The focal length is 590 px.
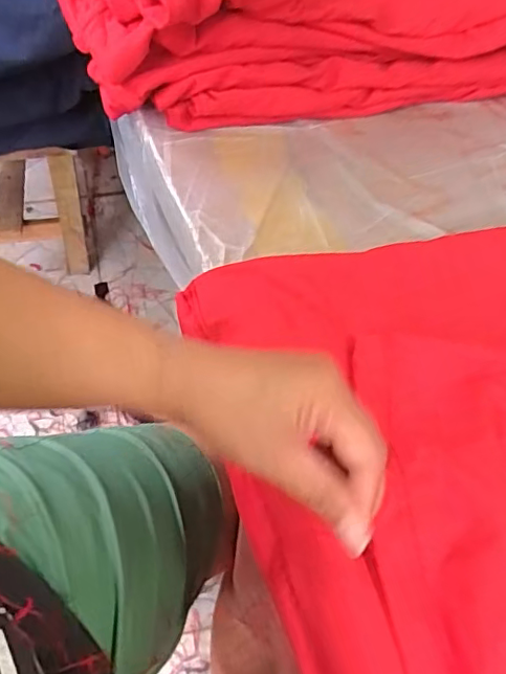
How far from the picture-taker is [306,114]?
1.713 ft

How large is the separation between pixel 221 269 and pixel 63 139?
41.4 centimetres

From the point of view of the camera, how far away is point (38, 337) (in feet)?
0.95

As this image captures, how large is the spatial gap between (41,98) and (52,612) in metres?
0.54

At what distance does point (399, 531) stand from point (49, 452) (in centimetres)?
27.2

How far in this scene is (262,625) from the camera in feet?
1.65

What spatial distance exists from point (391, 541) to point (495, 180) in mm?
335

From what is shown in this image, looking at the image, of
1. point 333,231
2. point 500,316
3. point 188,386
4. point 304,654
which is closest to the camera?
point 188,386

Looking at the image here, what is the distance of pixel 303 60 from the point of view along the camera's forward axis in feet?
1.67

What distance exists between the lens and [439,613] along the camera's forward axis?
1.032ft

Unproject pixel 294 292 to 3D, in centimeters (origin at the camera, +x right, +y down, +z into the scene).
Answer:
(2.8, -3.2, 40.8)

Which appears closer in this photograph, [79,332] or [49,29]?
[79,332]

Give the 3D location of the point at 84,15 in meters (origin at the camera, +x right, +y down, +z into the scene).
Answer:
(-0.155, -0.295, 0.508)

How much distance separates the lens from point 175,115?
0.50 metres

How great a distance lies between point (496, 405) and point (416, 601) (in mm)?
124

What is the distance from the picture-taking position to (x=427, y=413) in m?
0.37

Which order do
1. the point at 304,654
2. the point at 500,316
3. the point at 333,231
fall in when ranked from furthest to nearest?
the point at 333,231
the point at 500,316
the point at 304,654

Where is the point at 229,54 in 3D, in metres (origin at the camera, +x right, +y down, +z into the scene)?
(-0.020, -0.239, 0.479)

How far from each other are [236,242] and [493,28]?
0.32 meters

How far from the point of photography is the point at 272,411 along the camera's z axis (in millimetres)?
282

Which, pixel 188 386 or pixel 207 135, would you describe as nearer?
pixel 188 386

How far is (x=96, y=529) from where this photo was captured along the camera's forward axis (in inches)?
17.16

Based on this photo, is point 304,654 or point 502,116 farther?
point 502,116
